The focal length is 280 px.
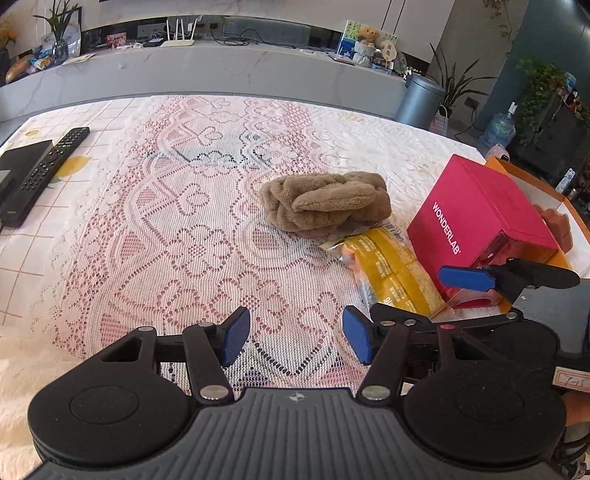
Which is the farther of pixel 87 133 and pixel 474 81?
pixel 474 81

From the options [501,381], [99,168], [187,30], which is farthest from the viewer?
[187,30]

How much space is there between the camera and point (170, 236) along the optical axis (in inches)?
9.62

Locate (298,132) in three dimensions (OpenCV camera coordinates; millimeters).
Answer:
(1, -184, 419)

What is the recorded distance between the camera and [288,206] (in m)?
0.235

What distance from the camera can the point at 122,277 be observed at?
0.206 meters

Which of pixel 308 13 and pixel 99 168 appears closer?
pixel 99 168

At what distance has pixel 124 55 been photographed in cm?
107.3

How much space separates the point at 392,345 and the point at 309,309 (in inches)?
5.89

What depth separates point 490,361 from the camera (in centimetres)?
6.0

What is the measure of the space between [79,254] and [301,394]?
0.261 m

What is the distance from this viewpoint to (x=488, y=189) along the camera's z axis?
0.209 m

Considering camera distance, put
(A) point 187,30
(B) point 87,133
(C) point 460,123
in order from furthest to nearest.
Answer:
(C) point 460,123, (A) point 187,30, (B) point 87,133

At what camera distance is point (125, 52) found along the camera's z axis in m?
1.062

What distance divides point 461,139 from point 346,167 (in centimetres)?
214.7

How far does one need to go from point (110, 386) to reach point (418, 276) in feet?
0.797

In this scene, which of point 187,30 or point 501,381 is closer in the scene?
point 501,381

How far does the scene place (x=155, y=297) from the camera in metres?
0.205

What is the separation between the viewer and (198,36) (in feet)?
4.158

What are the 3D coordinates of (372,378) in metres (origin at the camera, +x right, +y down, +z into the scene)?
(0.020, 0.035, 0.066)

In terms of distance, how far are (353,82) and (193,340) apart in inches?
71.08

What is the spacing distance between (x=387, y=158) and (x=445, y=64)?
1952 millimetres

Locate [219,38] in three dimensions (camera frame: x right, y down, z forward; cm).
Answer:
(-49.6, -131.9, 132.8)
